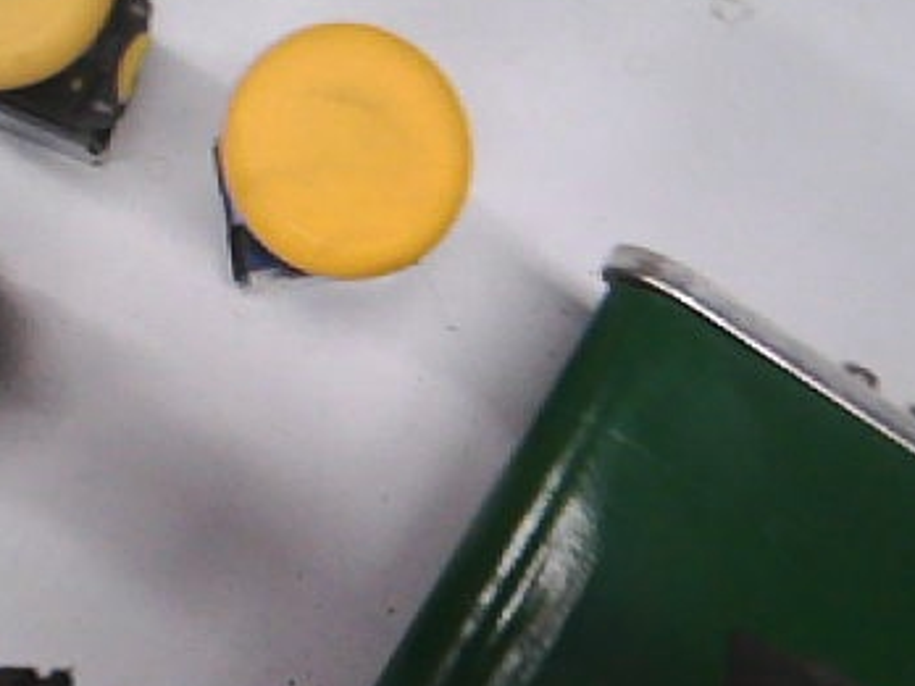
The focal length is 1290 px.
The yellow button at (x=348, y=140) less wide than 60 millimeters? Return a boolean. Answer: true
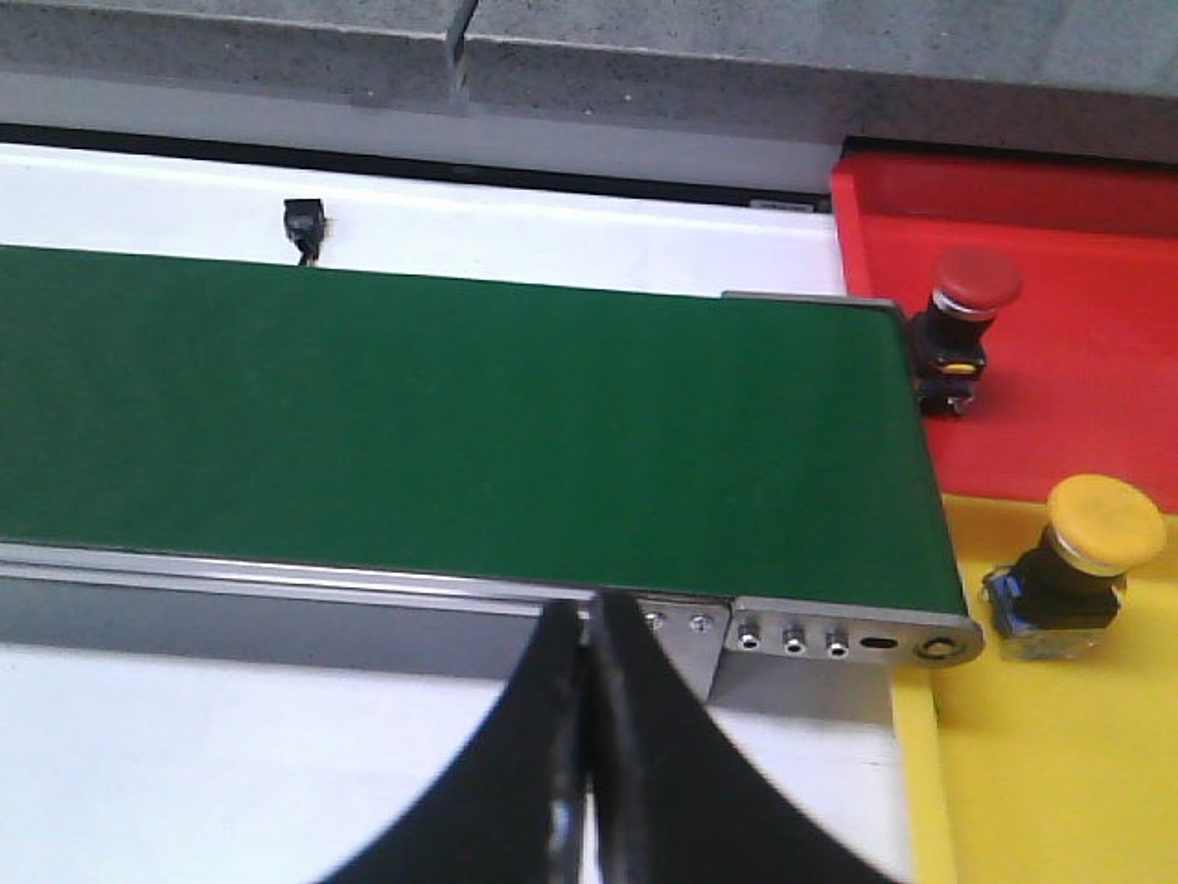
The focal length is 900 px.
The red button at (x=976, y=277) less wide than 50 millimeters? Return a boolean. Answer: true
